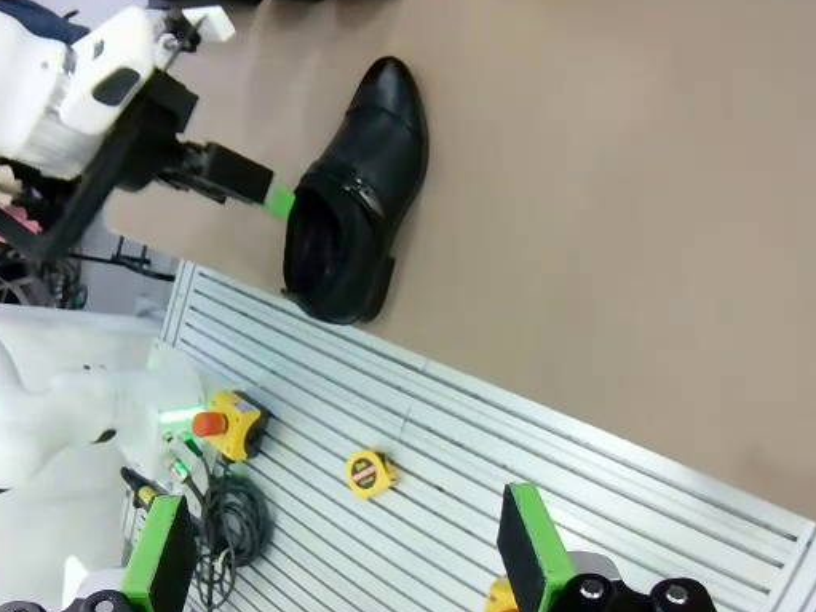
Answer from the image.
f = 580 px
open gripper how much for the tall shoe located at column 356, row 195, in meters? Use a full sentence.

The tall shoe located at column 356, row 195 is roughly 0.102 meters across.

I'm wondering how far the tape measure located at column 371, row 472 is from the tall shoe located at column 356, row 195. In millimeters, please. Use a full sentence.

As the crow flies, the tall shoe located at column 356, row 195 to the tape measure located at column 371, row 472 is 363 millimeters.

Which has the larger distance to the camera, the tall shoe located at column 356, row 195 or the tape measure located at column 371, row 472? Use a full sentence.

Of the two, the tall shoe located at column 356, row 195 and the tape measure located at column 371, row 472, the farther is the tape measure.

